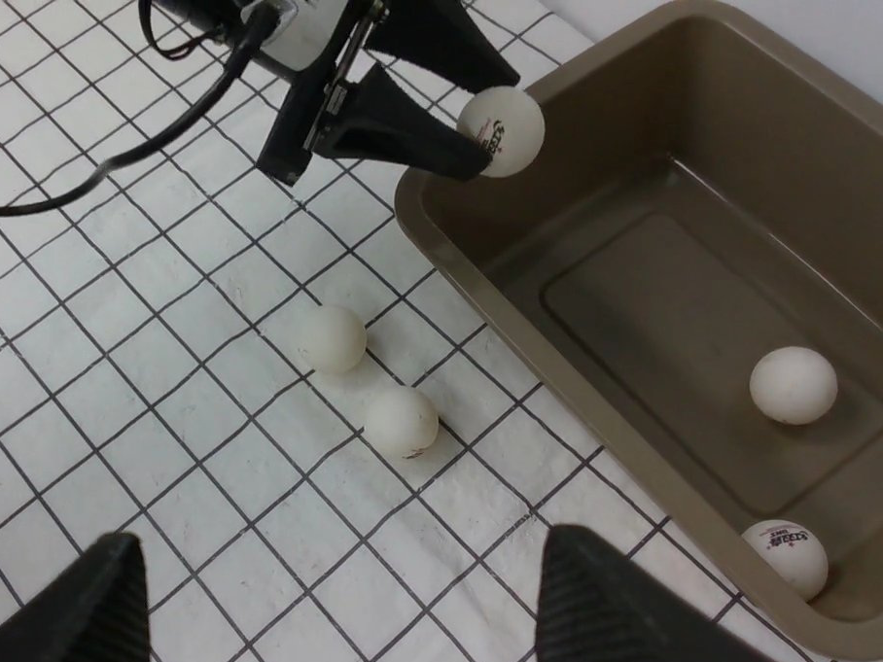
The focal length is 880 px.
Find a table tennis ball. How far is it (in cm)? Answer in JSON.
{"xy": [501, 122], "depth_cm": 39.1}
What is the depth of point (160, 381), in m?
0.53
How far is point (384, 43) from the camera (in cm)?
39.7
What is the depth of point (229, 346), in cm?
53.4
